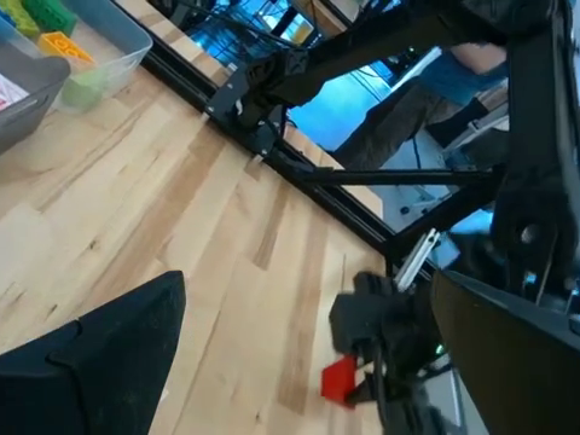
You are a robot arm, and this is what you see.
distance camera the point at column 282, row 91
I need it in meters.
0.575 meters
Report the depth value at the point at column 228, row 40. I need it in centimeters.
257.4 centimeters
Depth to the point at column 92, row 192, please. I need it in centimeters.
40.9 centimeters
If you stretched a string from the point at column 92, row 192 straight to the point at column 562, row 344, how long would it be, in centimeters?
43.1 centimeters
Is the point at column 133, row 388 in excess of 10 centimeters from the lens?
no
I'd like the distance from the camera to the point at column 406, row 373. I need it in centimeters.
33.3 centimeters
